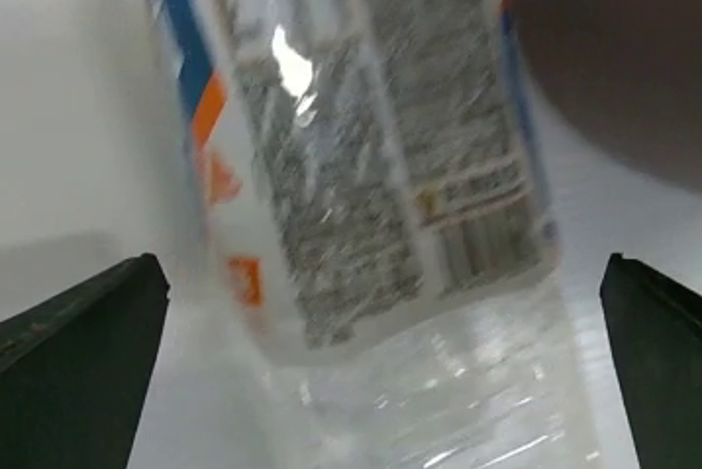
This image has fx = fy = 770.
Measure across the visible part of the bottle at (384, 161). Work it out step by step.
Physical span: about 5.8 cm
Endpoints: (205, 210), (529, 122)
Span in pixels = sqrt((529 - 205)^2 + (210 - 122)^2) = 336 px
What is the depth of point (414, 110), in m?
0.13
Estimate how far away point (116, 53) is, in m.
0.17
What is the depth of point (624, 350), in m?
0.14
